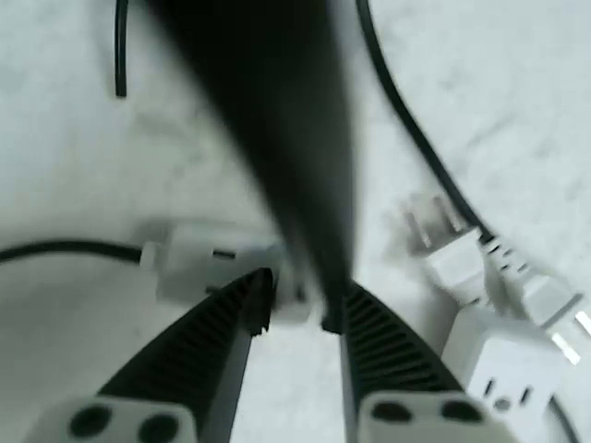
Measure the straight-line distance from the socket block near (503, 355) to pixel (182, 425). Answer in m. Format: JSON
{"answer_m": 0.101}
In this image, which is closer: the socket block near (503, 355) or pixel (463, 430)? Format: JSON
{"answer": "pixel (463, 430)"}
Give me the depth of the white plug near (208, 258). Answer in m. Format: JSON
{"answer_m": 0.144}
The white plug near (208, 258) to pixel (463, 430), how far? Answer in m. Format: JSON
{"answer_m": 0.097}
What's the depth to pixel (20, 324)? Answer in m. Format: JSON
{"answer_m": 0.140}
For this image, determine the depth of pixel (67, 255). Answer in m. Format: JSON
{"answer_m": 0.142}
